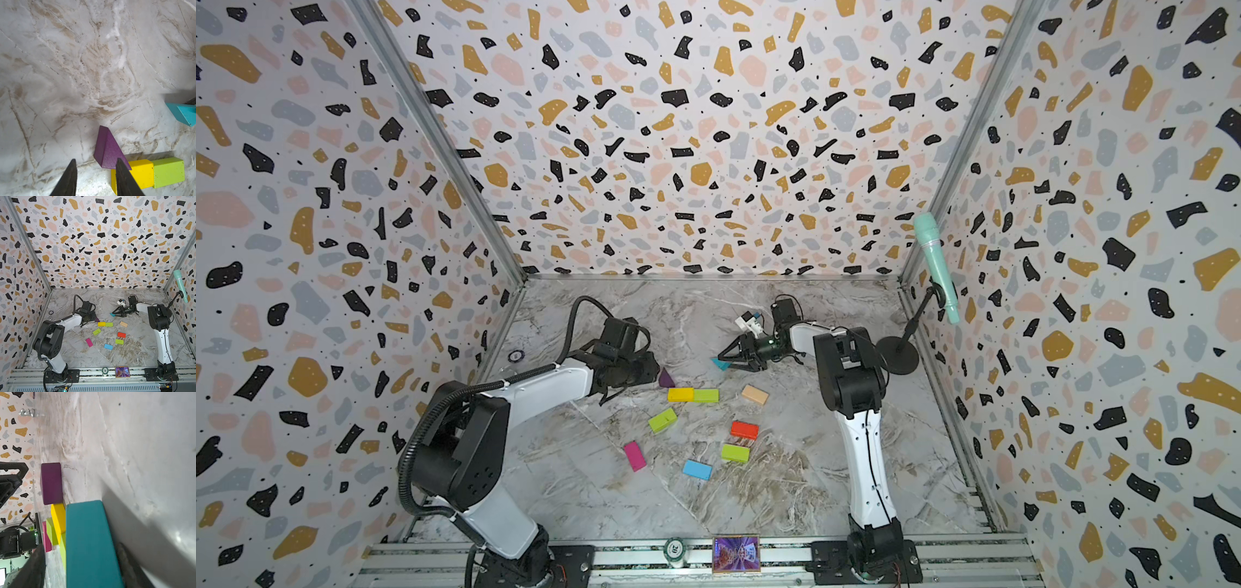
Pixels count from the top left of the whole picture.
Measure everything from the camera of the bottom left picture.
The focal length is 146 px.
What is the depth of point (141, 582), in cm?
6.4
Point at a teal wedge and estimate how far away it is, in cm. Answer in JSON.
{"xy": [88, 530], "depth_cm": 9.5}
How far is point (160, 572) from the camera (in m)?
0.07
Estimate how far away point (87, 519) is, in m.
0.10
